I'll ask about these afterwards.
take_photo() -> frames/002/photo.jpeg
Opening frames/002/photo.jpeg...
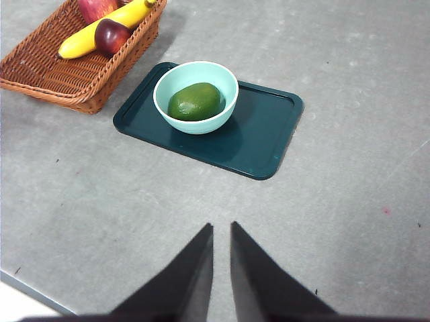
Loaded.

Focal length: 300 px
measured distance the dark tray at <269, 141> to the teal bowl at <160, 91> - 17.2 cm.
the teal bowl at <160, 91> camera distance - 43.9 cm.
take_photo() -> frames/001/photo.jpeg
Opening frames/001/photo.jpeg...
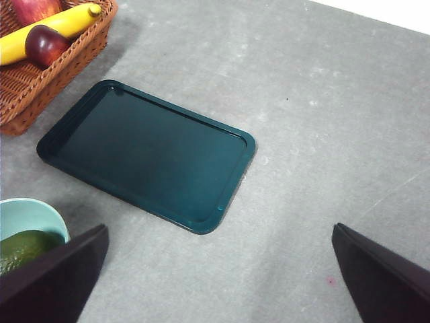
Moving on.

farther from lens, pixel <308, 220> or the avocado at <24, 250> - Pixel <308, 220>.
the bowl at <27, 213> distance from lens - 33.3 cm.
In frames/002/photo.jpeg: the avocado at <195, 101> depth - 42.3 cm.
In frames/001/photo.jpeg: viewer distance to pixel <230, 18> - 59.6 cm.
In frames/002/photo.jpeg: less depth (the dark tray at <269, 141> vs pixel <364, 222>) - Pixel <364, 222>.
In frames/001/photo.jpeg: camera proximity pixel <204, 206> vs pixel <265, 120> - Pixel <204, 206>.
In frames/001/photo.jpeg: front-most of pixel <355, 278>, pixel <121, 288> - Pixel <355, 278>.
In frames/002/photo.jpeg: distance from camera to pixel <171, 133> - 46.0 cm.
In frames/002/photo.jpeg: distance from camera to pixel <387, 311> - 31.2 cm.
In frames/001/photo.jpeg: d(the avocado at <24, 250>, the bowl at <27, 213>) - 5.3 cm.
